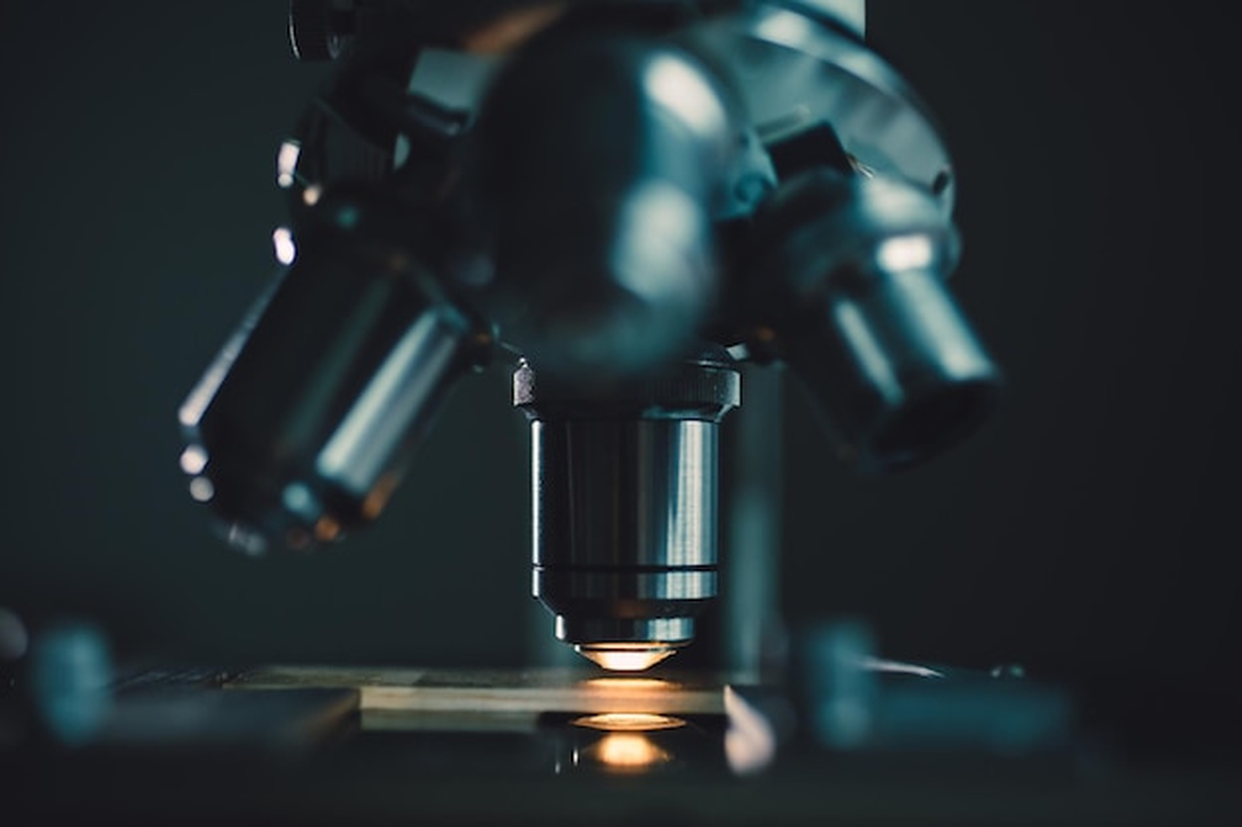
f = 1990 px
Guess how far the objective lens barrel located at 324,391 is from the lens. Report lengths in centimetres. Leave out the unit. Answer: 19.2
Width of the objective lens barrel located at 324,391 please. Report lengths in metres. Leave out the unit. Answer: 0.020
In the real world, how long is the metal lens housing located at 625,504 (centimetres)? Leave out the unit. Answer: 3.2
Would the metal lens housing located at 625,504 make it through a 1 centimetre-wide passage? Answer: no
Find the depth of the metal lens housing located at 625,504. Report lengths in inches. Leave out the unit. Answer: 8.7
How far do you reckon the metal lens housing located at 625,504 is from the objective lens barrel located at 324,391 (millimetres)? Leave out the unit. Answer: 44
